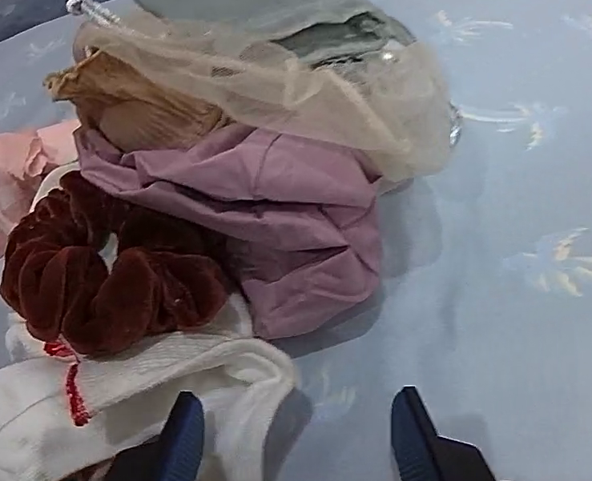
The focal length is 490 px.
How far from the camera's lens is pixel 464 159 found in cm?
20.4

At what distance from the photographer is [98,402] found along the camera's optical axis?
113 millimetres

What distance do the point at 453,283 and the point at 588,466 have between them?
0.261 ft

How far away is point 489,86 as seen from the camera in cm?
23.2

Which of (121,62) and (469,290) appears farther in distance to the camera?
(469,290)

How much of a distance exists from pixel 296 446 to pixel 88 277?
0.264ft

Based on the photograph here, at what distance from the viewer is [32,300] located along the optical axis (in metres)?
0.123

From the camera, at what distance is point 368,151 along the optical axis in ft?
0.442

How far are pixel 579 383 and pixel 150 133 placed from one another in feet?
0.510

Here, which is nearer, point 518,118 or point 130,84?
point 130,84

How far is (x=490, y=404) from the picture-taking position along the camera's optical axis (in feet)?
0.465

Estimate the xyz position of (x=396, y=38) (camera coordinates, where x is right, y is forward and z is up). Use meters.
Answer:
(0.034, 0.157, 0.069)

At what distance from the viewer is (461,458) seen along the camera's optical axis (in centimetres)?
8.6

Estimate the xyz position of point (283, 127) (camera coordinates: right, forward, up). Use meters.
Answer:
(-0.003, 0.126, 0.029)

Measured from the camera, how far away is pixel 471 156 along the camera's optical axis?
205 millimetres

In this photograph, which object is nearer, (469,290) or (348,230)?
(348,230)

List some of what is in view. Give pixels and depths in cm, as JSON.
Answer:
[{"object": "red scrunchie", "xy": [103, 275], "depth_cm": 13.2}, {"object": "white socks", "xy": [136, 396], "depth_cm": 12.4}, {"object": "sheer pouch", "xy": [296, 76], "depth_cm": 12.6}]

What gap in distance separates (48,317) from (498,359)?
0.138 meters
